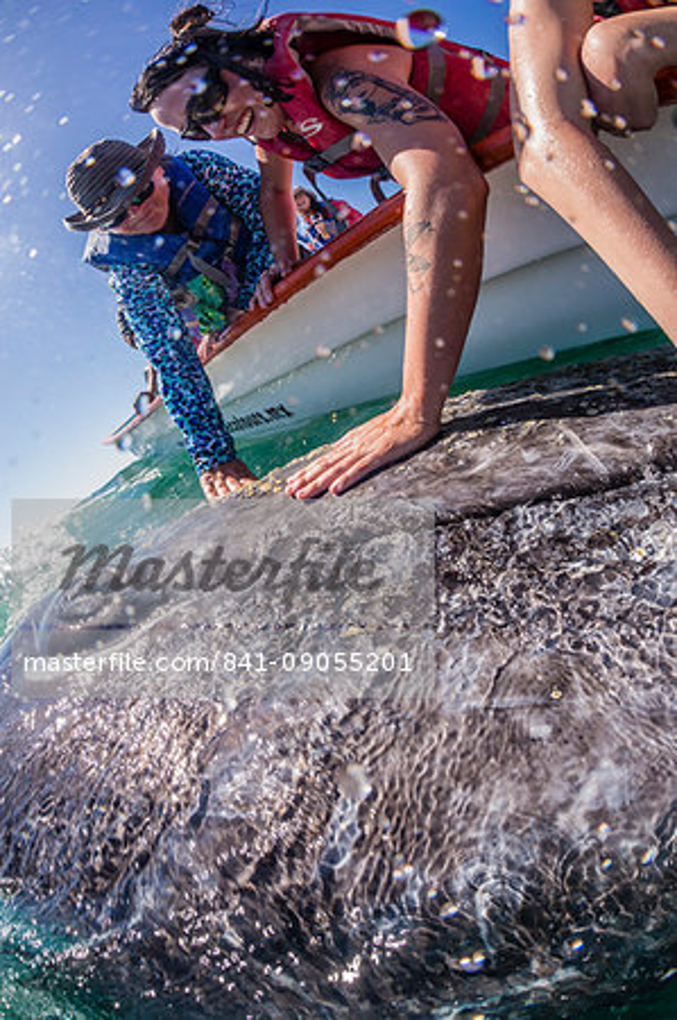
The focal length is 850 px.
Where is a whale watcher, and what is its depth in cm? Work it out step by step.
Position in the image: (177, 270)
Endpoints: (146, 139), (227, 493)
Size in the image = sqrt((227 - 146)^2 + (493 - 139)^2) = 363 px
Physical size: about 88.7 cm
Depth = focal length * physical size / size in the image = 850 * 88.7 / 363 = 207.7 cm
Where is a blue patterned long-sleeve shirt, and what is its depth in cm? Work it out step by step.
Position in the image: (170, 323)
Endpoints: (195, 468), (216, 155)
Size in the image = sqrt((216 - 195)^2 + (468 - 155)^2) = 314 px
Physical size: about 73.4 cm
Depth = focal length * physical size / size in the image = 850 * 73.4 / 314 = 198.7 cm
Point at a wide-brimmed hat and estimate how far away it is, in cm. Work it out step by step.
Position in the image: (109, 180)
Endpoints: (64, 223), (159, 132)
Size in the image = sqrt((159 - 64)^2 + (223 - 132)^2) = 132 px
Physical size: about 29.7 cm
Depth = focal length * physical size / size in the image = 850 * 29.7 / 132 = 191.2 cm
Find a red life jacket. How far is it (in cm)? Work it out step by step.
Position in the image: (429, 78)
Endpoints: (266, 71), (508, 89)
Size in the image = sqrt((508 - 266)^2 + (89 - 71)^2) = 243 px
Physical size: about 45.0 cm
Depth = focal length * physical size / size in the image = 850 * 45.0 / 243 = 157.4 cm
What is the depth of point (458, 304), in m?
1.276
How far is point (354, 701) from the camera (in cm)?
97.1
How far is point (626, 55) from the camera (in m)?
1.199
